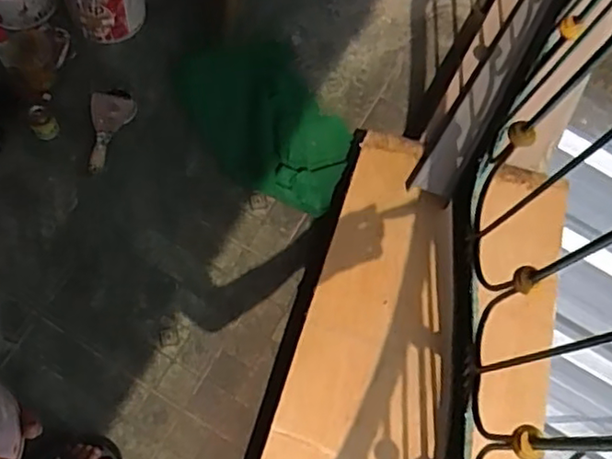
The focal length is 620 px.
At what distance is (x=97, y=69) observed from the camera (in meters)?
1.342

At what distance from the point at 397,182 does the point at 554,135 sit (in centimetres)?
35.8

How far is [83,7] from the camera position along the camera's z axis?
1279 mm

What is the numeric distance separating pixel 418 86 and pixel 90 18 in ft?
2.476

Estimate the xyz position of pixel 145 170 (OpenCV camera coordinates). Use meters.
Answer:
(-0.347, -0.128, 1.302)

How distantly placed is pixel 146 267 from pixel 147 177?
20.7cm

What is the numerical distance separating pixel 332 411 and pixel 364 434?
0.061m

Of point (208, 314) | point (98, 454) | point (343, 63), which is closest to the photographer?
point (98, 454)

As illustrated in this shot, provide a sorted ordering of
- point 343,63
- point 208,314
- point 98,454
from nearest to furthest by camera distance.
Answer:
point 98,454 < point 208,314 < point 343,63

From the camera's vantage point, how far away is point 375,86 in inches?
56.86

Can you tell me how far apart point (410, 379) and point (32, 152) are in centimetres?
87.2

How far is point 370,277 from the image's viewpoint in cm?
111.0

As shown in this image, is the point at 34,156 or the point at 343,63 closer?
the point at 34,156

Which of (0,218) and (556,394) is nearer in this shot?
(0,218)

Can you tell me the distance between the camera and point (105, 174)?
1.284m

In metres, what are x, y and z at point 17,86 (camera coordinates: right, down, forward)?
(-0.616, -0.306, 1.255)

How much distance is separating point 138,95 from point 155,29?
17.0cm

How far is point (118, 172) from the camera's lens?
1.292m

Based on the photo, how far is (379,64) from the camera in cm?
146.0

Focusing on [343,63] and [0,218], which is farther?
[343,63]

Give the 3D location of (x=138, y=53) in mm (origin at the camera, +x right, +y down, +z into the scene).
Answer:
(-387, -407, 1384)

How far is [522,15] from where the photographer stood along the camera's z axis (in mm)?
1329

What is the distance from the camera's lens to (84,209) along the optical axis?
124.1 cm
